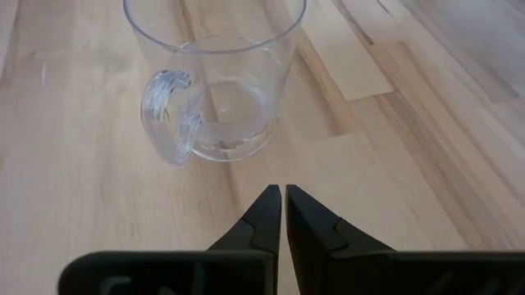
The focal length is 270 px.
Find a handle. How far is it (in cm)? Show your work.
Pixel: (170, 114)
Edge pixels: (144, 126), (198, 108)
Size in pixels = √((198 - 144)² + (126 - 108)²) = 57 px
Physical size ≈ 3.6 cm
Depth = focal length · physical size / size in pixels = 270 · 3.6 / 57 = 17.1 cm
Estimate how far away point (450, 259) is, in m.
0.036
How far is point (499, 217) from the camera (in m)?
0.155
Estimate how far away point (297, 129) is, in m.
0.178
